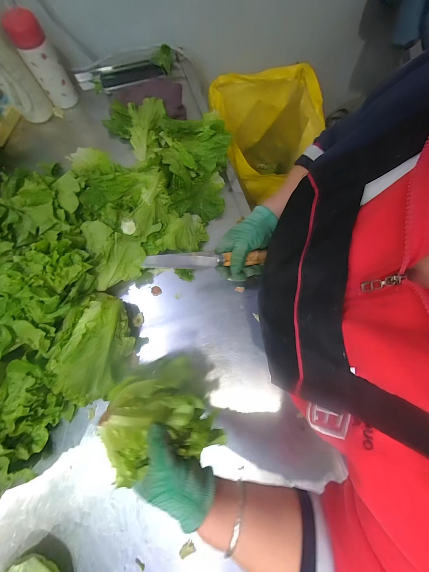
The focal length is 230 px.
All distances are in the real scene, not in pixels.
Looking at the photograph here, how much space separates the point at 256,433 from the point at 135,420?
0.259 metres

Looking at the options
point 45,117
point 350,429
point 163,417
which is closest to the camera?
point 350,429

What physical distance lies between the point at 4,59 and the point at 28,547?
861mm

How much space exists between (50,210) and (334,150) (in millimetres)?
477

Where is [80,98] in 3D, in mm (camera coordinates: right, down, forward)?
(-354, -496, 585)

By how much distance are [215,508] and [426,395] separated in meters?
0.241

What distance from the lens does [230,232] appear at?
0.371 metres

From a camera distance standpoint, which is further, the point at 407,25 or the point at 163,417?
the point at 407,25

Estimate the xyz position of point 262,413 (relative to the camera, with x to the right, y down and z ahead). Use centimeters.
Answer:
(8.8, 23.3, 43.2)

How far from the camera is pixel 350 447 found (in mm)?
179

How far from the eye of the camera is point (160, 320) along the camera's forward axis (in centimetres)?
45.5

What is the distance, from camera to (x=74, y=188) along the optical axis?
434 millimetres

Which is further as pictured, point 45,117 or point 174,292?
point 45,117

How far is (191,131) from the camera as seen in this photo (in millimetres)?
500

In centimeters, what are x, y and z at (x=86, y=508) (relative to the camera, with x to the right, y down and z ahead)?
(-21.0, 36.2, 39.2)

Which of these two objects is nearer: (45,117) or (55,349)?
(55,349)

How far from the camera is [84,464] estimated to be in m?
0.407

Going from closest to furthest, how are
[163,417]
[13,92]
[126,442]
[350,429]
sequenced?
[350,429] → [126,442] → [163,417] → [13,92]

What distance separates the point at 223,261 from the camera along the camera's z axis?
36.5 centimetres

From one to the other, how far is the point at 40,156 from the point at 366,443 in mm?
850

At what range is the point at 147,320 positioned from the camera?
45.5cm

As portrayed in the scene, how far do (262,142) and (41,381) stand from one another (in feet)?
3.077

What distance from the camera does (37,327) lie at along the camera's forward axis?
0.359m
